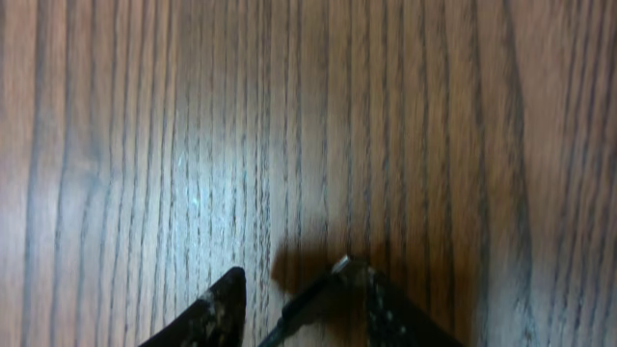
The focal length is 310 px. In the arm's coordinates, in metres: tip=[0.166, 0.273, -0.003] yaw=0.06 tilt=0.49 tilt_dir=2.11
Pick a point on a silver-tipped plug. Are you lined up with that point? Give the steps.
Silver-tipped plug: at (339, 262)
Going straight down, the gripper lands at: (312, 275)
Gap right in the image ≈ 0.009 m
Gap up in the image ≈ 0.004 m
Image right, in the arm's axes = (cos(yaw), sin(yaw)) = (cos(0.06), sin(0.06)) = (0.998, 0.060)
Image up, in the arm's axes = (-sin(yaw), cos(yaw)) = (-0.060, 0.998)
Move = gap right · image right + gap up · image up = 0.009 · (0.998, 0.060) + 0.004 · (-0.060, 0.998) = (0.009, 0.005) m
New position = tip + move = (0.166, 0.273) + (0.009, 0.005) = (0.175, 0.278) m
Length of the move = √(0.009² + 0.005²) = 0.010 m
Lined up (within 0.02 m)? 0.010 < 0.02, so yes
